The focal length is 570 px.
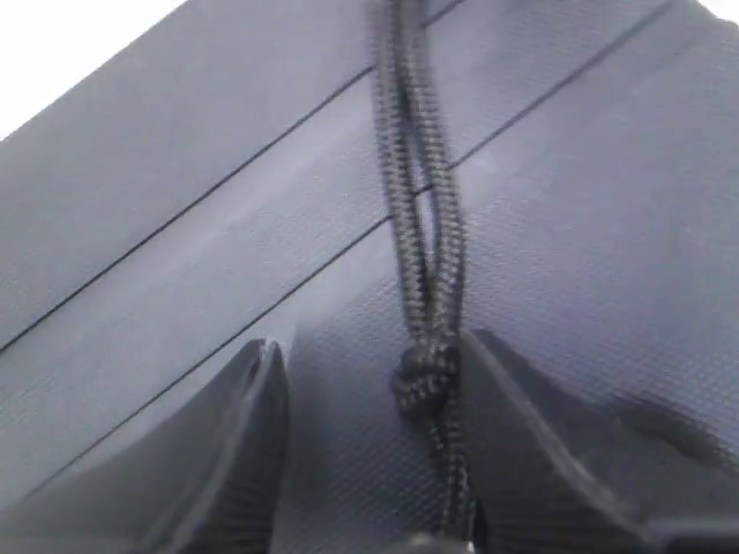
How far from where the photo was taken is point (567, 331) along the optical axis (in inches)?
4.88

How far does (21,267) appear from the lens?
0.525ft

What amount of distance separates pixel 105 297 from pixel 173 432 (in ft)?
0.277

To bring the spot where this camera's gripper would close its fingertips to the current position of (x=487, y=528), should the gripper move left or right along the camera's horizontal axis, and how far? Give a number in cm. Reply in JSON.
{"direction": "right", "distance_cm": 2.2}

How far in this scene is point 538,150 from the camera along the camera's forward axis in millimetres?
135

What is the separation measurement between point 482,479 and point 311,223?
0.071m

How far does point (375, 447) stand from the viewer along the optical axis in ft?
0.405

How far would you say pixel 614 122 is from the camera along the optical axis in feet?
0.436

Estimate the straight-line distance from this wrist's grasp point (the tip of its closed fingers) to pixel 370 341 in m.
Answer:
0.016

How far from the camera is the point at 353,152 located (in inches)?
5.74

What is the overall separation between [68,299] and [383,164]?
0.302ft

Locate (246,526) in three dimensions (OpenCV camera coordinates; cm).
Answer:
(-1.9, 4.3, 8.9)

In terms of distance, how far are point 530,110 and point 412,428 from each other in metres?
0.080

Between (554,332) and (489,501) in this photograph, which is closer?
(489,501)

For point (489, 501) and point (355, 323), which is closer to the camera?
point (489, 501)

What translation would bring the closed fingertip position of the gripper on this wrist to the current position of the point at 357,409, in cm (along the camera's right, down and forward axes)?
(-0.4, 0.3, 0.7)

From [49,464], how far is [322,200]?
0.094m

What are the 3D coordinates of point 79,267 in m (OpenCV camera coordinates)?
(-0.079, 0.004, 0.156)

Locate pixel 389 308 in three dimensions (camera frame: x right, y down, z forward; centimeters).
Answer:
(0.5, 1.3, 13.2)

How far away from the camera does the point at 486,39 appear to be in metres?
0.147

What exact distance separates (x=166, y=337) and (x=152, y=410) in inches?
0.70

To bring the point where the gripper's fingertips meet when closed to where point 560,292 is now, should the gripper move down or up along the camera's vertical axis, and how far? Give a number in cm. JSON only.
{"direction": "up", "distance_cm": 2.3}

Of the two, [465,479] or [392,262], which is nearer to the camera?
[465,479]

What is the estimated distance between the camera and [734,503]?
5.5 centimetres

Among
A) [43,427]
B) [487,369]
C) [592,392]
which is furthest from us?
[43,427]

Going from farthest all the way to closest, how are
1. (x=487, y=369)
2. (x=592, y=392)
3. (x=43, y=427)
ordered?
(x=43, y=427) → (x=592, y=392) → (x=487, y=369)

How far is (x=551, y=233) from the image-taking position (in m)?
0.130
